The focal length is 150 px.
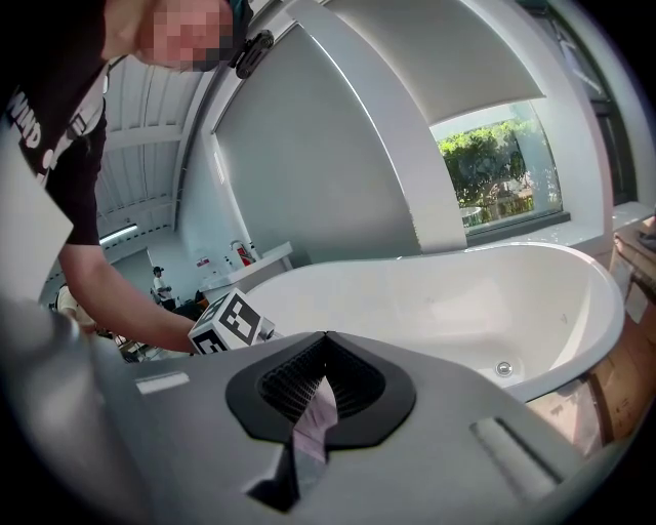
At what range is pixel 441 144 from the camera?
652 mm

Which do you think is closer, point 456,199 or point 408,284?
point 456,199

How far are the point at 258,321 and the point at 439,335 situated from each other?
0.80 meters

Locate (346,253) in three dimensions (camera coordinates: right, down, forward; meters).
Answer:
(0.122, -0.020, 1.032)

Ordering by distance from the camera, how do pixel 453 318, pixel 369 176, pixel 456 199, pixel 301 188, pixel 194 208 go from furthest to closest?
pixel 194 208, pixel 301 188, pixel 369 176, pixel 453 318, pixel 456 199

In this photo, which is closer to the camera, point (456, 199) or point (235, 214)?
point (456, 199)

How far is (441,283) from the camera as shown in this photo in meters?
0.58

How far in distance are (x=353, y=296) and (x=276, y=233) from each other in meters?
0.89

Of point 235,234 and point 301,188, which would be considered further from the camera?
point 235,234

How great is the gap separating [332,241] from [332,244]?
2.3cm

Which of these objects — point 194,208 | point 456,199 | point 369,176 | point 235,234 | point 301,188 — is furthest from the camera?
point 194,208

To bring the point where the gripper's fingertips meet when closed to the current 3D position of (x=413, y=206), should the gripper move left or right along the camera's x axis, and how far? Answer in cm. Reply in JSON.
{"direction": "right", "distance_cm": 36.7}

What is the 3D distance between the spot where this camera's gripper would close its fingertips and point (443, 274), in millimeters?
669

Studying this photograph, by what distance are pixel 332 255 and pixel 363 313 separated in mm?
470

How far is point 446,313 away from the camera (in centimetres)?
58.3

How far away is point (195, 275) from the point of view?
2567 millimetres

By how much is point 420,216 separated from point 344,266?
43.7 centimetres

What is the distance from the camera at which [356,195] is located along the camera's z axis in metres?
0.86

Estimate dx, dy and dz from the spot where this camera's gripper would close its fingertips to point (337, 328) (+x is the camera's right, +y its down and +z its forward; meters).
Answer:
(0.055, 0.335, 0.684)

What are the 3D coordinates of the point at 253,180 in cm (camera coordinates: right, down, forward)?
(-67.4, -68.0, 123.2)

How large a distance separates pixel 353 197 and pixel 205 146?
1819 millimetres

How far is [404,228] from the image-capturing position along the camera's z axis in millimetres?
790

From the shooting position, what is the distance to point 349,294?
79.5cm

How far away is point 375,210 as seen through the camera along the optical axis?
835 millimetres

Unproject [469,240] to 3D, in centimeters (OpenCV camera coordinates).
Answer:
(79.4, -9.2, 69.3)

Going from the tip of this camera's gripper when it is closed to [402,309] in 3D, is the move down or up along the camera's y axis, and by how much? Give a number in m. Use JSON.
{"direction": "down", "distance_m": 0.204}

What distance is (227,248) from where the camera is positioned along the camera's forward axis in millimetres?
1640
